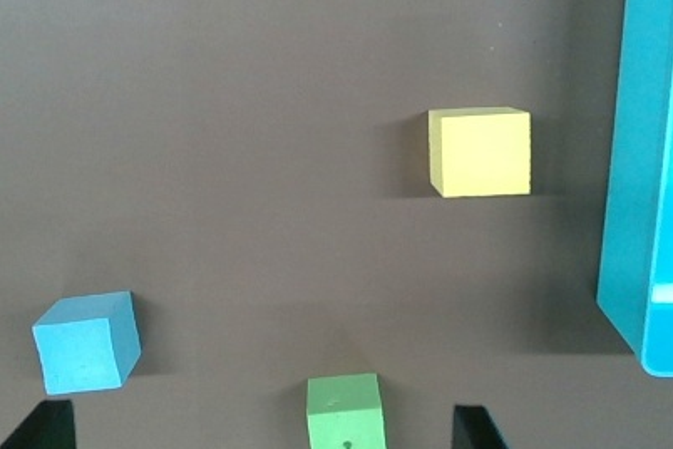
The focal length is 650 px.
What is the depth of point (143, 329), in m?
0.56
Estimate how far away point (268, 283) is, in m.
0.55
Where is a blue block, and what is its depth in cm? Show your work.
Location: (86, 339)
Opposite edges: (37, 349), (138, 337)
Size in pixels = √((138 - 37)² + (349 - 337)²) = 102 px
True size ≈ 8.1 cm
Distance = focal length · true size / size in pixels = 650 · 8.1 / 102 = 51.6 cm
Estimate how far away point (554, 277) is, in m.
0.54
